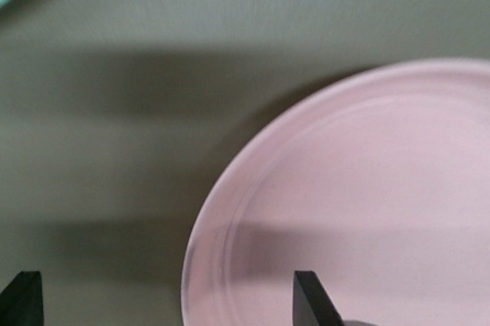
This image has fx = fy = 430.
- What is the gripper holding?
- Nothing, it looks empty.
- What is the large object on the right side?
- It is a round pink plate.
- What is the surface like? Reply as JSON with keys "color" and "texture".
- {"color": "grey", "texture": "smooth"}
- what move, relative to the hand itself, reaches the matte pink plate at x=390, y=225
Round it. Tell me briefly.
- Shift 0.10 m right, 0.01 m up and 0.03 m forward.
